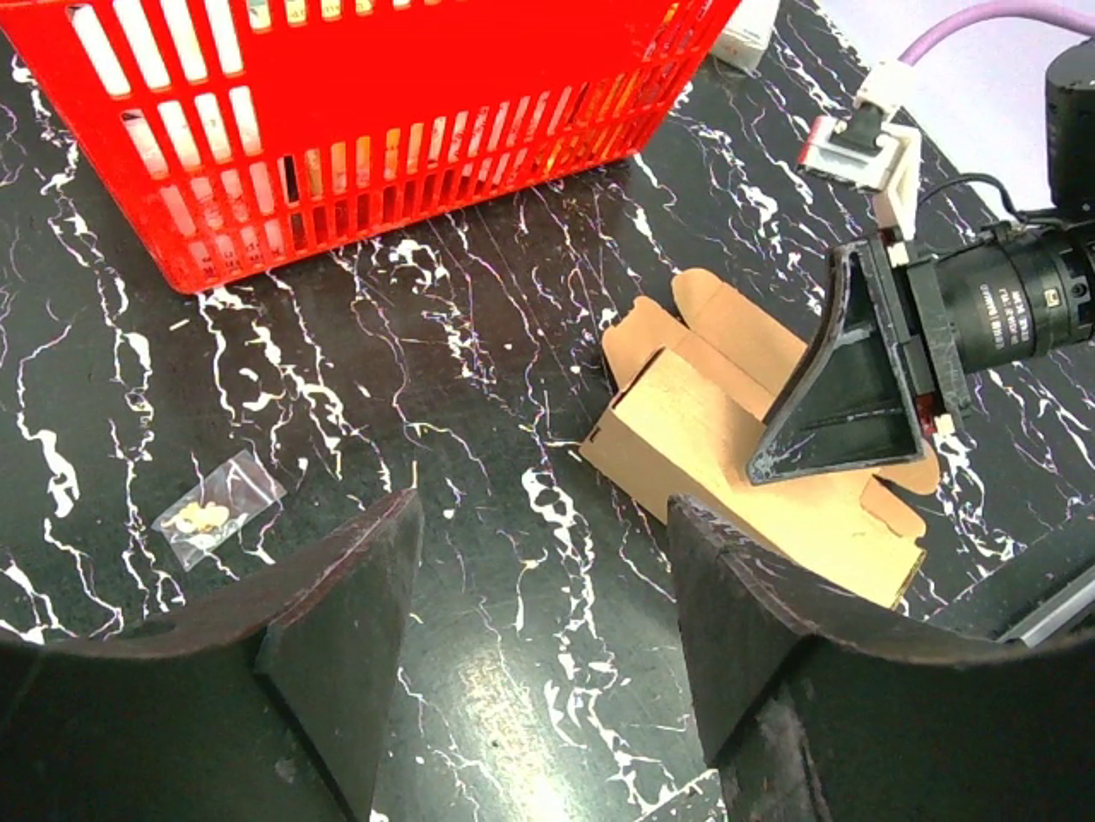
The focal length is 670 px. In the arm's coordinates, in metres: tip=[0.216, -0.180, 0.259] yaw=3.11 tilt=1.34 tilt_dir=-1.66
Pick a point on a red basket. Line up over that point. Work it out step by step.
Red basket: at (260, 136)
Going straight down, the gripper lands at: (435, 652)
Error right in the image ~ -0.117 m
Error up in the image ~ 0.219 m
Image right, in the arm's axes = (cos(yaw), sin(yaw)) = (cos(3.11), sin(3.11)) = (-1.000, 0.032)
Image up, in the arm's axes = (-sin(yaw), cos(yaw)) = (-0.032, -1.000)
Move = error right * image right + error up * image up = -0.117 * (-1.000, 0.032) + 0.219 * (-0.032, -1.000) = (0.110, -0.223) m
New position = tip + move = (0.216, -0.180) + (0.110, -0.223) = (0.326, -0.403) m
Length of the move = sqrt(0.110**2 + (-0.223)**2) = 0.249 m
Lined up before the move (within 0.02 m)? 0.249 >= 0.02, so no
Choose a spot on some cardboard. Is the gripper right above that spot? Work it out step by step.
Cardboard: at (678, 432)
Going straight down, the gripper lands at: (435, 652)
Error right in the image ~ 0.112 m
Error up in the image ~ 0.105 m
Image right, in the arm's axes = (cos(yaw), sin(yaw)) = (cos(3.11), sin(3.11)) = (-1.000, 0.032)
Image up, in the arm's axes = (-sin(yaw), cos(yaw)) = (-0.032, -1.000)
Move = error right * image right + error up * image up = 0.112 * (-1.000, 0.032) + 0.105 * (-0.032, -1.000) = (-0.115, -0.101) m
New position = tip + move = (0.216, -0.180) + (-0.115, -0.101) = (0.101, -0.281) m
Length of the move = sqrt((-0.115)**2 + (-0.101)**2) = 0.153 m
Lined up (within 0.02 m)? 0.153 >= 0.02, so no
